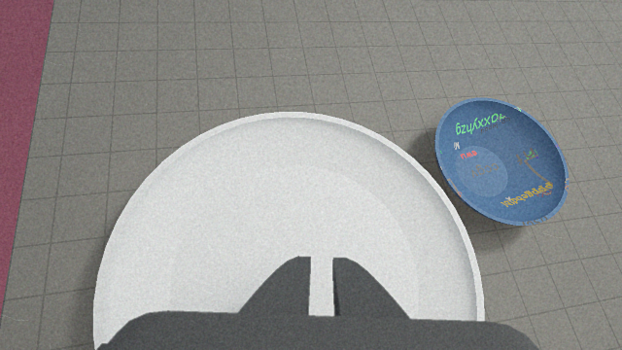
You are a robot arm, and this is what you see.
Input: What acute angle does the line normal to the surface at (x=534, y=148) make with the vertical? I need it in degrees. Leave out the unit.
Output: 45
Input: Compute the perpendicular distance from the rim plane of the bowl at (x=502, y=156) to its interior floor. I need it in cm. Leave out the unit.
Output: 2.2
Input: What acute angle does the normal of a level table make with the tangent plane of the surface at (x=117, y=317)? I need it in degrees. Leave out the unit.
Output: 51
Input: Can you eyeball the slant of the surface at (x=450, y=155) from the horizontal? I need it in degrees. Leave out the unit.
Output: 34
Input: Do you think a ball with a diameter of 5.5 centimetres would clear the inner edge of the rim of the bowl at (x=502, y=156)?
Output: Yes
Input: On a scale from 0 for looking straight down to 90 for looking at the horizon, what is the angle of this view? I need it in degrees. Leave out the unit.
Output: 25
